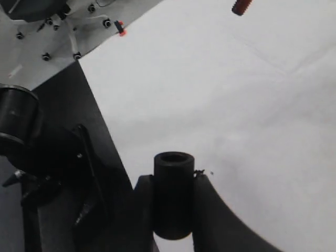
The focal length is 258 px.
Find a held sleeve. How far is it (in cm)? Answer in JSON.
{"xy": [173, 194], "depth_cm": 10.4}
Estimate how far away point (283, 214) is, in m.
0.319
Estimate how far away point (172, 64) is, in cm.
53.2
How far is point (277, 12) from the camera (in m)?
0.494
